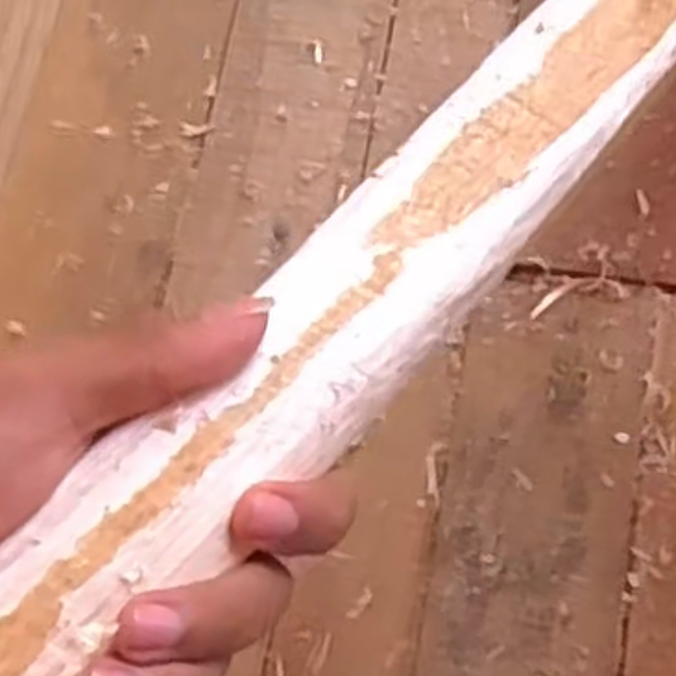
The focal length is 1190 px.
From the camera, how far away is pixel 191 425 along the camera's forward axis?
28.6 centimetres

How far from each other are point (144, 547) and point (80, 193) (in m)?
0.378

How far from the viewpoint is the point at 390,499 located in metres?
0.550

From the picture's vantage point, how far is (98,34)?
0.648 m

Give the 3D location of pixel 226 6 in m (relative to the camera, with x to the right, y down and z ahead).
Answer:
(-0.062, -0.183, 0.646)

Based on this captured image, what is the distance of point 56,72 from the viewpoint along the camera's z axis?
2.100ft

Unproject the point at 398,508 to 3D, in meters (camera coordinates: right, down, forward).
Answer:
(0.028, 0.078, 0.549)

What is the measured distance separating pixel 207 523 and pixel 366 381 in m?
0.056

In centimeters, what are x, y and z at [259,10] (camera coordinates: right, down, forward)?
(-4.3, -18.0, 64.5)

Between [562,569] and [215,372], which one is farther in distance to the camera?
[562,569]

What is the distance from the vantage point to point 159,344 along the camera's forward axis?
0.932 feet

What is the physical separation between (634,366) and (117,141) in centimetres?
29.0

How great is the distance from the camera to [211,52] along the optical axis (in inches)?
25.07

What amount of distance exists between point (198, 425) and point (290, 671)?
0.909ft

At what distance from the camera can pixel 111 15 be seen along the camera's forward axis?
0.651 meters

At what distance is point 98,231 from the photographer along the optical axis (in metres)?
0.610

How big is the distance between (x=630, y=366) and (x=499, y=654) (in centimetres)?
14.8

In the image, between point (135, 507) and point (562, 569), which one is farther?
point (562, 569)

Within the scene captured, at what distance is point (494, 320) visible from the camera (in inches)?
22.76

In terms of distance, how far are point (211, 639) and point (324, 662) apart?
274 mm
